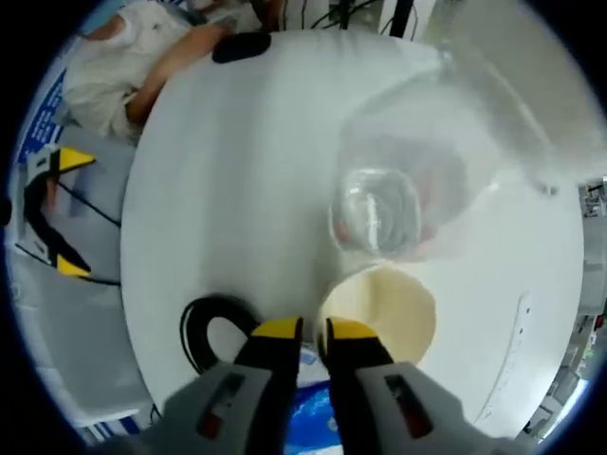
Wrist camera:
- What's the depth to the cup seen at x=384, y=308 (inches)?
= 5.2
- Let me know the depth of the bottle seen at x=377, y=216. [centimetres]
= 17.3
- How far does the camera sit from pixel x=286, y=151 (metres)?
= 0.181
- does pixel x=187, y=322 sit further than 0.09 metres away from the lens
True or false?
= True
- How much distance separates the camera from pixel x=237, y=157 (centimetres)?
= 18.2
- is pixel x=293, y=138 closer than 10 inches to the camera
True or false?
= True
